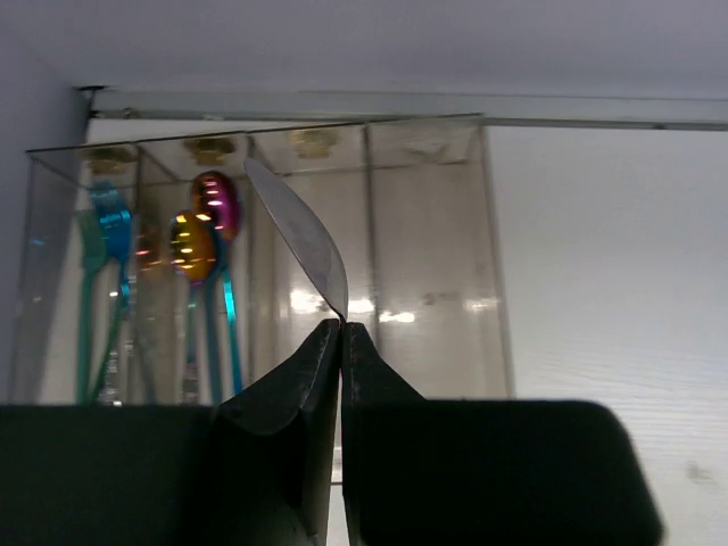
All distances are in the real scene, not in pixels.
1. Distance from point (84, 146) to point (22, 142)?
0.061 m
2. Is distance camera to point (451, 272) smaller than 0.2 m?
no
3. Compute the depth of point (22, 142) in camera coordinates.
0.345 m
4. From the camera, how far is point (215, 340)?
0.337 m
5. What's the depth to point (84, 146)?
0.330 m
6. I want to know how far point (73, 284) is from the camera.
0.352 m
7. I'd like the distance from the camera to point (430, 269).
0.338 m
